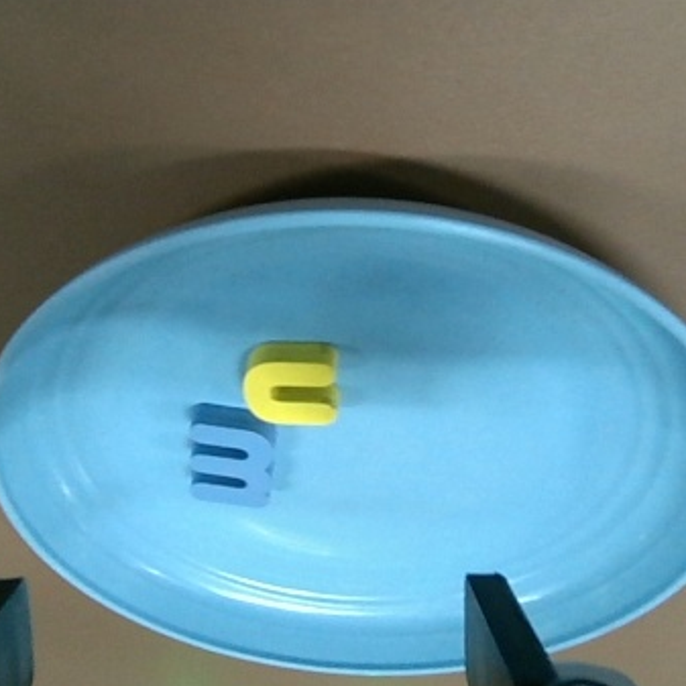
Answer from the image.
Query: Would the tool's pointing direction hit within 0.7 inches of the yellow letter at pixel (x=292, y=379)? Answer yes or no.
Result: no
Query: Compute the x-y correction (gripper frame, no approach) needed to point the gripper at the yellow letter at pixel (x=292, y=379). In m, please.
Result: It's 0.009 metres right and 0.036 metres up in the gripper's frame.
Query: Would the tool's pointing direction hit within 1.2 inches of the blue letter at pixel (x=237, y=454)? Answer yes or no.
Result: yes
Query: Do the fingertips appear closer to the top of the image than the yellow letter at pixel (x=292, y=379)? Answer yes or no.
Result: No.
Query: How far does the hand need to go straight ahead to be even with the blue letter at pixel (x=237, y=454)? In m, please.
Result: Close to 0.062 metres.
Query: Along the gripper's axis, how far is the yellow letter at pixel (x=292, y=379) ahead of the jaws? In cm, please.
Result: Still 4.0 centimetres.
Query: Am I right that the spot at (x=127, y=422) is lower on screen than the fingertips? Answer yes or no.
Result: No.
